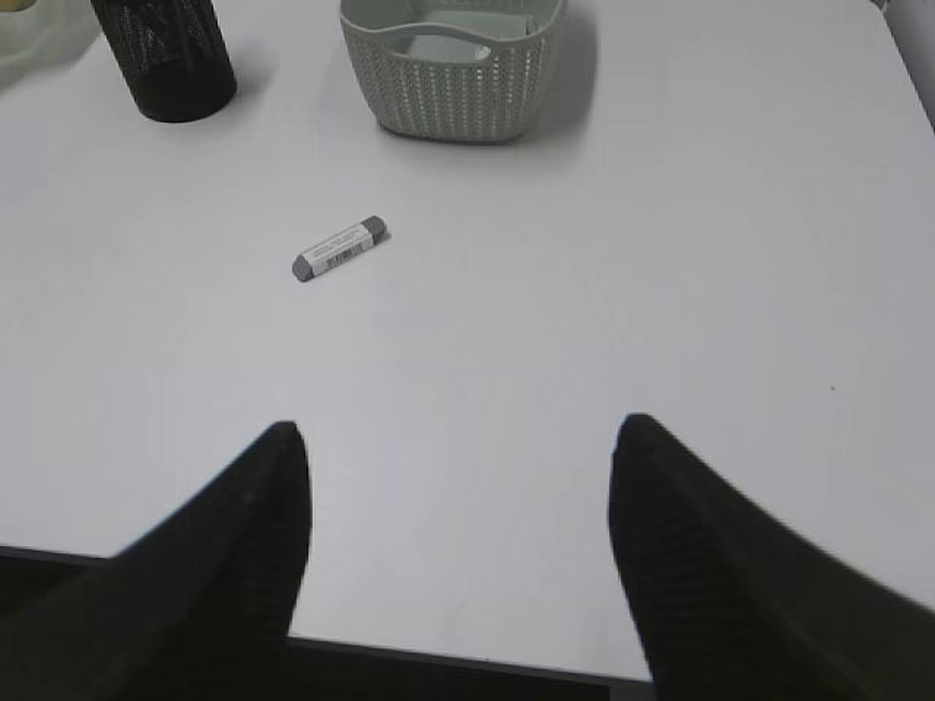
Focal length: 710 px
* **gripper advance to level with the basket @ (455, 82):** 0.393 m
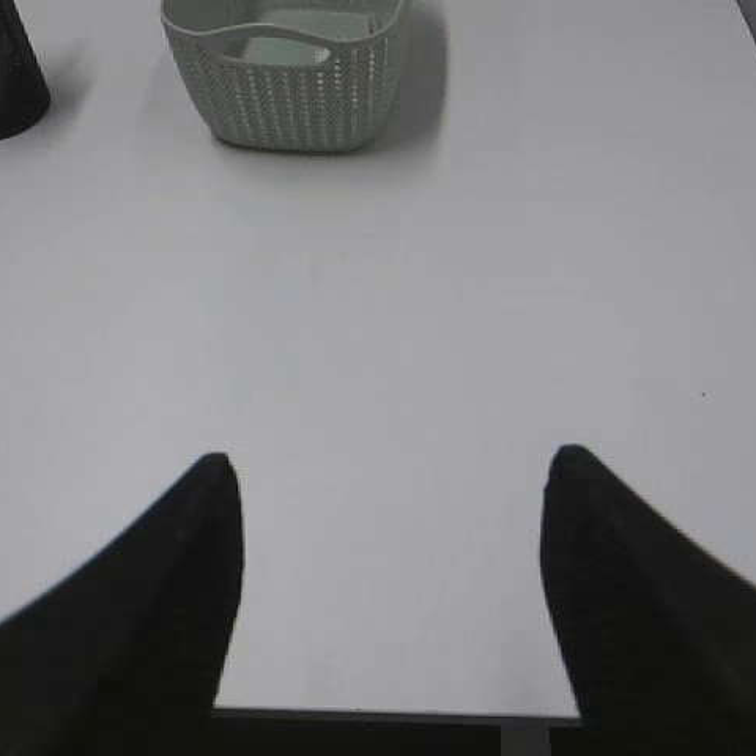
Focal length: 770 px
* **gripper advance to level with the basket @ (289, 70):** 0.385 m
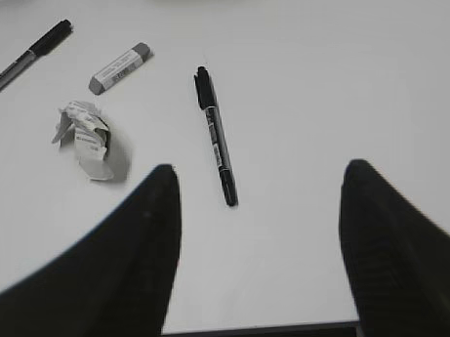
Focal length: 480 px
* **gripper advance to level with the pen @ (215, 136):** 0.246 m
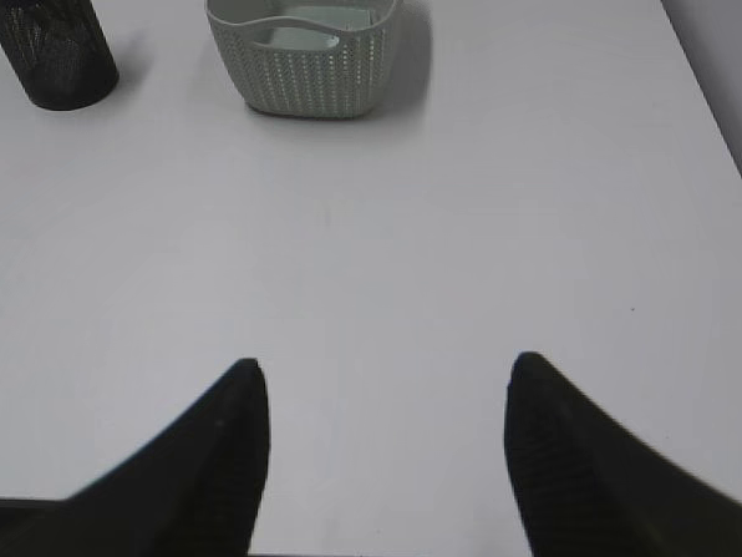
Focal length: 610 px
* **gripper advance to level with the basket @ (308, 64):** 0.391 m
